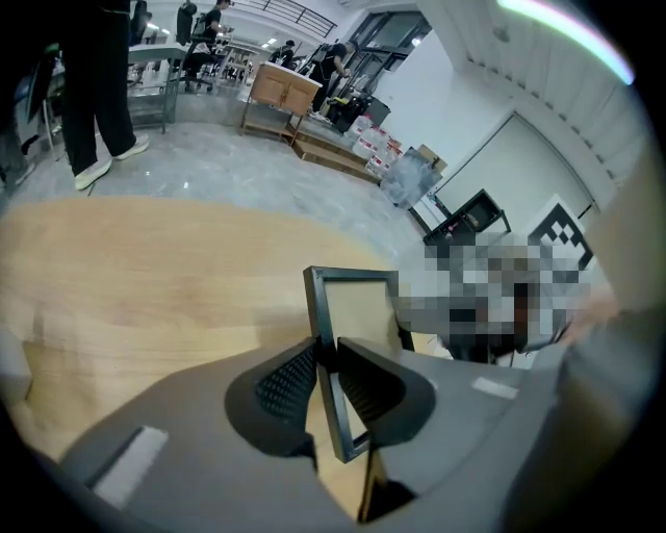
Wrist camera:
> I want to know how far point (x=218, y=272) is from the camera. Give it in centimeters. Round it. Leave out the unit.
16
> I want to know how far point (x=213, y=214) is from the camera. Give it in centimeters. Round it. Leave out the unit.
20
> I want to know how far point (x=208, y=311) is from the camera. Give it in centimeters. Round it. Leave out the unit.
14
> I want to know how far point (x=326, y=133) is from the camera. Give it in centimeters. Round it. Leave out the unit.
192
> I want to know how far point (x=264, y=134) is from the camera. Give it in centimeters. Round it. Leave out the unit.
150
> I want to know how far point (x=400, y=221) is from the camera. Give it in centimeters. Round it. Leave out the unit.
201
